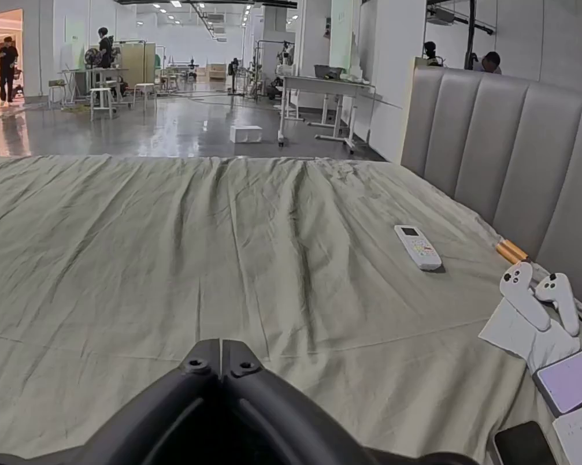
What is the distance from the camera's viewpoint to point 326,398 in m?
0.30

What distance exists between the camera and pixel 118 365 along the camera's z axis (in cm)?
28.5

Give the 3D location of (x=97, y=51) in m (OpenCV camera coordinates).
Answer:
(-3.533, -3.425, 4.771)

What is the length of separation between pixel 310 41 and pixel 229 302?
5.77 meters

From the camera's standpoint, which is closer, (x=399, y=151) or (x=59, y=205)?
(x=59, y=205)

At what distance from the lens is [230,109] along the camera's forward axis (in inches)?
202.75

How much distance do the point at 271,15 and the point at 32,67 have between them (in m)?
5.32

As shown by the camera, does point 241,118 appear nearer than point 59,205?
No

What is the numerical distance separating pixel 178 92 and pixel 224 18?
6.485ft

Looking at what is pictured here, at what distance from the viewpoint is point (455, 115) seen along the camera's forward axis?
0.81m

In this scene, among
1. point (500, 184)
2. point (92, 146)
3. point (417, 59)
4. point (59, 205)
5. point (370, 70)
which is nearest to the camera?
point (59, 205)

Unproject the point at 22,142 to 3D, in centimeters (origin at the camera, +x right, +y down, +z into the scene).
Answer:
(-304.4, -100.9, 278.7)

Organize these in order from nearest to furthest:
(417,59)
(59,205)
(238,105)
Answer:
(59,205) < (417,59) < (238,105)

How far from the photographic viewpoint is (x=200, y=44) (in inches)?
237.33

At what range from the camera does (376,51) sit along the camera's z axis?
10.334ft

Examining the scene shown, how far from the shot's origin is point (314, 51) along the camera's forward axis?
513.6 cm

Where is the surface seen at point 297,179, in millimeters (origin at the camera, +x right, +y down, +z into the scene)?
(18, -137, 845)

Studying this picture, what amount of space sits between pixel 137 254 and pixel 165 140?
10.132 ft

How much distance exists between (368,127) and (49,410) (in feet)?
12.10

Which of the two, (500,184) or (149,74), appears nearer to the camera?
(500,184)

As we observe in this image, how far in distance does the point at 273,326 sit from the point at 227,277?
0.11 metres

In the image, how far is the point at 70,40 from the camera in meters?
5.04

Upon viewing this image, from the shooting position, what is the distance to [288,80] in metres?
3.06
